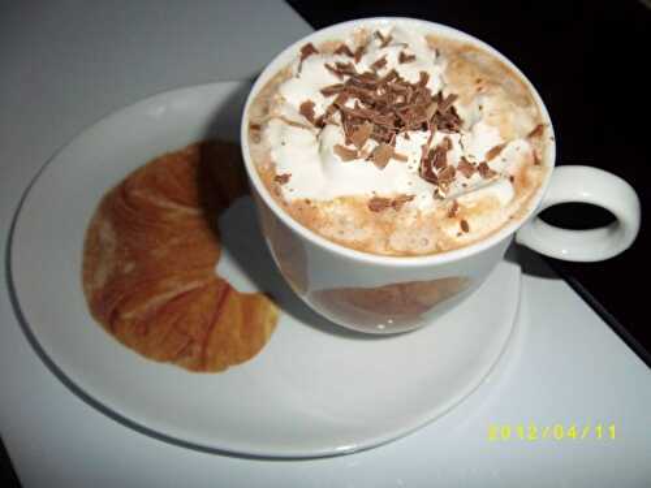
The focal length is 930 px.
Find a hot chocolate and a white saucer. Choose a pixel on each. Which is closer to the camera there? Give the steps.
Hot chocolate: at (397, 141), depth ~ 28.2 cm
White saucer: at (304, 345), depth ~ 32.3 cm
Comparison: 28.2 < 32.3
Closer to the camera: hot chocolate
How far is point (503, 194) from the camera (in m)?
0.272
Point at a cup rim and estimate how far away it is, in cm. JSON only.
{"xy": [375, 257], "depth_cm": 26.2}
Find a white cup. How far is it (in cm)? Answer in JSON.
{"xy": [444, 272], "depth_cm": 27.0}
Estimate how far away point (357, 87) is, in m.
0.293
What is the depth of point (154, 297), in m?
0.327
